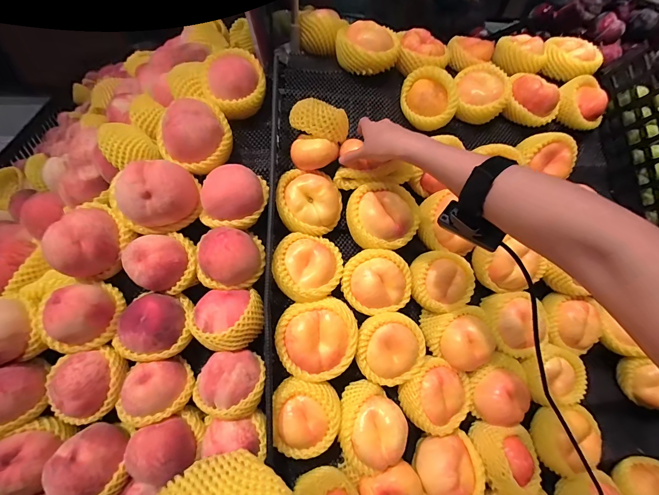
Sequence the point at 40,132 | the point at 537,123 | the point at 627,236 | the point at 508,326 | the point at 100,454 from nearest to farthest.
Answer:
the point at 627,236, the point at 100,454, the point at 508,326, the point at 537,123, the point at 40,132

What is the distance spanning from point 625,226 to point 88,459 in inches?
22.52

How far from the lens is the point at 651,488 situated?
0.493 metres

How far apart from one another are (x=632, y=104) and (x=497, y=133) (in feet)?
0.821

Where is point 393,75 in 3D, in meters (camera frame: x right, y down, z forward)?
(0.117, -0.317, 0.576)

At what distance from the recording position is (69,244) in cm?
39.7

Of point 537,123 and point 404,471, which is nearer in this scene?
point 404,471

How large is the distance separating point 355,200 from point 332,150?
0.082 m

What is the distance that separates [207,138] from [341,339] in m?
0.350

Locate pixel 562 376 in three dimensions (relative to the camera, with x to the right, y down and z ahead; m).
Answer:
(0.369, 0.205, 0.496)

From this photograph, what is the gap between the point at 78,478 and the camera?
0.354m

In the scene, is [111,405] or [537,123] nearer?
[111,405]

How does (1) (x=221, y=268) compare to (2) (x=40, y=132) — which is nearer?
(1) (x=221, y=268)

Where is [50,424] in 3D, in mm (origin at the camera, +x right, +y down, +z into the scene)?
(-364, 231, 408)

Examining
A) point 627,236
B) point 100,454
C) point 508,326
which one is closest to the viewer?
point 627,236

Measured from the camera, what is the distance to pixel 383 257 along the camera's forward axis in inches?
18.17

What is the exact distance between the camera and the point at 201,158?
0.467 metres

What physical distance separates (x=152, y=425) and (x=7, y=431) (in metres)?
0.171

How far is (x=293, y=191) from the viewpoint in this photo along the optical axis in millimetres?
462

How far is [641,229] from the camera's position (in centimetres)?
21.1

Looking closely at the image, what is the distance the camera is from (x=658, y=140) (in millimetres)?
554

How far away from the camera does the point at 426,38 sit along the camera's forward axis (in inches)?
22.33

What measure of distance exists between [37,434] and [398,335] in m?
0.484
